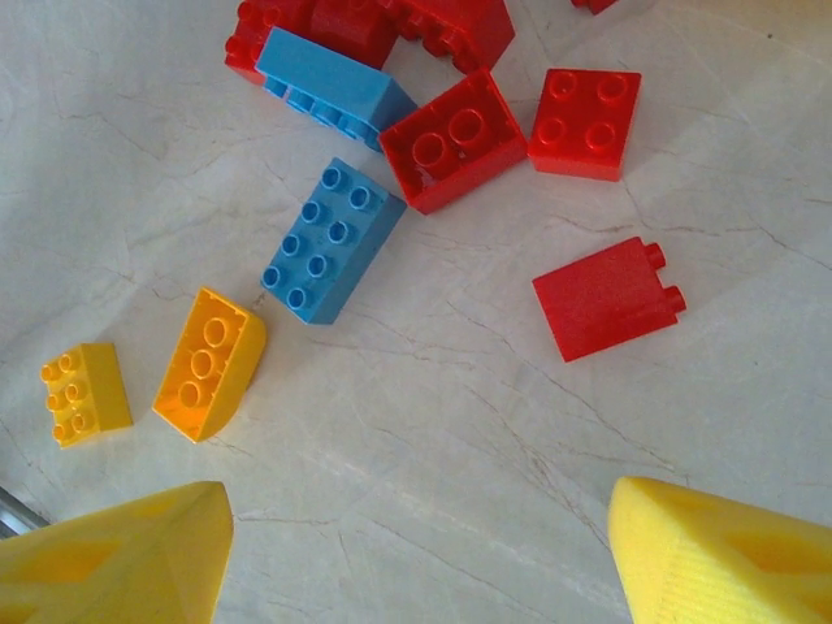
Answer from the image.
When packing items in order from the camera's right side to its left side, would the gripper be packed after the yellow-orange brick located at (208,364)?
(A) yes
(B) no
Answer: B
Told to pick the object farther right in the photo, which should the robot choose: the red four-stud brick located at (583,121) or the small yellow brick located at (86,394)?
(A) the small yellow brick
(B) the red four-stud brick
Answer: B
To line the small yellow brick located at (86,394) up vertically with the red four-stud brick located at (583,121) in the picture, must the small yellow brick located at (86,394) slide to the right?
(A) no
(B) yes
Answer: B
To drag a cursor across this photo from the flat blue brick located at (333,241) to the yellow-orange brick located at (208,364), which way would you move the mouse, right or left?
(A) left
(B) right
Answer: A
